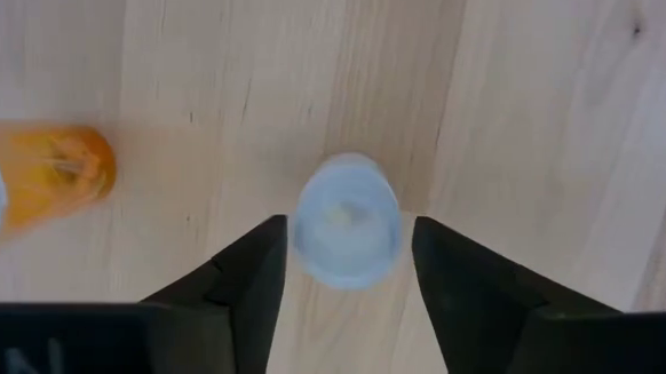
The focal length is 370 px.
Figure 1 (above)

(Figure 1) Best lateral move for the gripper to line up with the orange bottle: left.
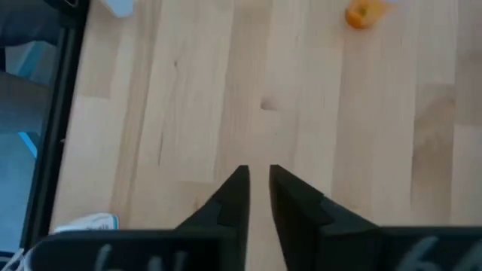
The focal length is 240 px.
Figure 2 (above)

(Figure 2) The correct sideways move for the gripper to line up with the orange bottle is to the right.
